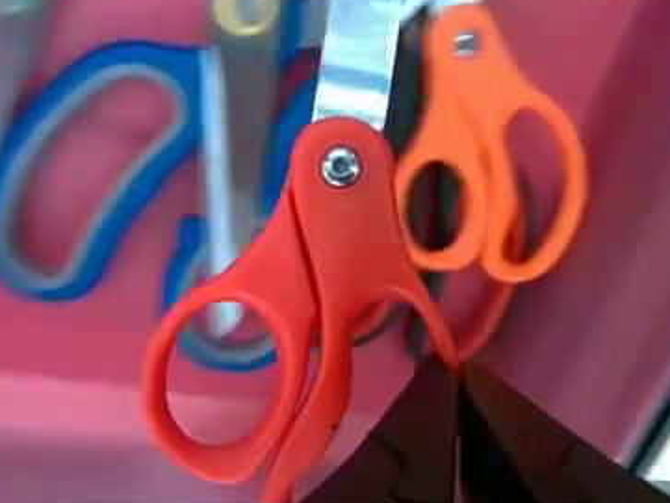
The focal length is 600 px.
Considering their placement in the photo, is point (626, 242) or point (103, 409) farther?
point (103, 409)

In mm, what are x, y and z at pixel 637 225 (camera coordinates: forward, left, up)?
(153, -81, 7)

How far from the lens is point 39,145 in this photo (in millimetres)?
147

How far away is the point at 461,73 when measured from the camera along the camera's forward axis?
147mm

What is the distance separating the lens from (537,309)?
0.18 meters

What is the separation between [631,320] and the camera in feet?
0.48

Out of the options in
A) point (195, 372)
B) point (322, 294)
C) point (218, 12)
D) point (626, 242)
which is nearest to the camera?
point (322, 294)

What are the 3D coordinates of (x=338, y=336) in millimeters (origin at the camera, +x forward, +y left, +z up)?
(98, -1, -14)

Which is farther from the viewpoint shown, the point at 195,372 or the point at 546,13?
the point at 195,372

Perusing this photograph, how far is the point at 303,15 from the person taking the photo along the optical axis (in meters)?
0.14

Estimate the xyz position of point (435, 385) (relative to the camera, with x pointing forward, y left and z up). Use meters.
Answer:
(0.089, -0.015, -0.020)

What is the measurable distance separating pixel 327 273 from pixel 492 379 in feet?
0.10

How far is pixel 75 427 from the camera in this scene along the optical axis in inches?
7.48

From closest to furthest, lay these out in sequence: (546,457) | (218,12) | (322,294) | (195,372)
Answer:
(546,457) < (322,294) < (218,12) < (195,372)

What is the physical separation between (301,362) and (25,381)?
11.8cm

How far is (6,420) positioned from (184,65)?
121mm

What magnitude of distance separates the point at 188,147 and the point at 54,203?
0.04 metres

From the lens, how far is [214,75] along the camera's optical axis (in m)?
0.14

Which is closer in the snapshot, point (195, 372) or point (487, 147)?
point (487, 147)

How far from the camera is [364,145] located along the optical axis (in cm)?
9.8

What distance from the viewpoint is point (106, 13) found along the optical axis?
143 millimetres

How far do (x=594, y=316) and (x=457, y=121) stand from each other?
6.6 cm

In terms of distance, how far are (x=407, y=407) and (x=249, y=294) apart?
3.3 centimetres
